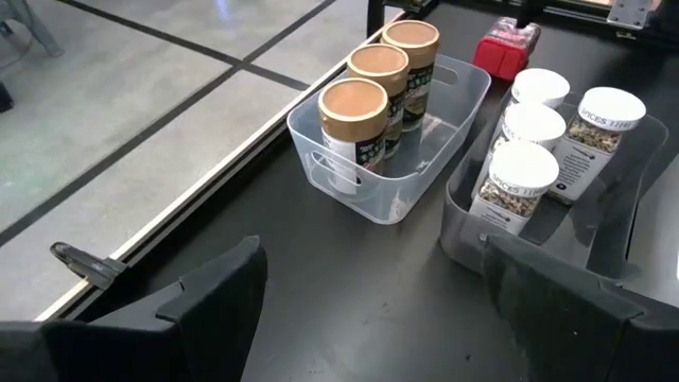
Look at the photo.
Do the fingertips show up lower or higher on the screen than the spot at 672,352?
Higher.

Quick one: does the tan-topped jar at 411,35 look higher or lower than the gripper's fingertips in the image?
Higher.

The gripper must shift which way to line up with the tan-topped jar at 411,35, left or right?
Right.

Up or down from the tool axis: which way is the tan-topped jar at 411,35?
Up.

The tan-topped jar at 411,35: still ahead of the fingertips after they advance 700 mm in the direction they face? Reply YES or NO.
NO.

